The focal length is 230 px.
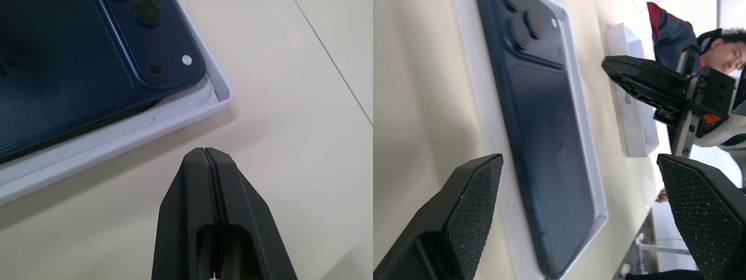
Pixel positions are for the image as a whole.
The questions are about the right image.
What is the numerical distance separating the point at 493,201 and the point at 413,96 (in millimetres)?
58

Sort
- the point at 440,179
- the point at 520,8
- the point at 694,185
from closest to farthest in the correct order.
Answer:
the point at 694,185, the point at 440,179, the point at 520,8

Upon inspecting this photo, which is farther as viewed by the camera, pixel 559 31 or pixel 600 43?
pixel 600 43

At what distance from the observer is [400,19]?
100 millimetres

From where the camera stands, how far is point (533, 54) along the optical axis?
153mm

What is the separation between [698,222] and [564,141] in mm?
115

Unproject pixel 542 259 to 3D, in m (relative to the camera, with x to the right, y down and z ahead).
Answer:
(-0.010, 0.073, 0.141)

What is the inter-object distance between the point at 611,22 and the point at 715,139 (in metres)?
0.26

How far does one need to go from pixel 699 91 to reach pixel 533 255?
0.545 feet

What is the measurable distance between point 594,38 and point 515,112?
0.21 meters

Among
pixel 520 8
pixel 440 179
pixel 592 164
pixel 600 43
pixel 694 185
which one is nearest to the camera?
pixel 694 185

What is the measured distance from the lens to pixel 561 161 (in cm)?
16.7

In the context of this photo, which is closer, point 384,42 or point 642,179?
point 384,42

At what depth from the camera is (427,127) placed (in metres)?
0.10

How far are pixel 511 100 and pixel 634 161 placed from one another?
0.919 feet

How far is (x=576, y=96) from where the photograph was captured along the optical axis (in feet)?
0.69

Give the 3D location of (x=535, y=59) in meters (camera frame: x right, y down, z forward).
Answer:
(-0.016, -0.055, 0.154)

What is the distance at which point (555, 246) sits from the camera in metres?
0.14

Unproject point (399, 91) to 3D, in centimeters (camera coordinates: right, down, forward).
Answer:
(-6.7, -2.1, 9.6)

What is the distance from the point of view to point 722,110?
0.17m

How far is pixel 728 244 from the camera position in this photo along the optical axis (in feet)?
0.20

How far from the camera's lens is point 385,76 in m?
0.09
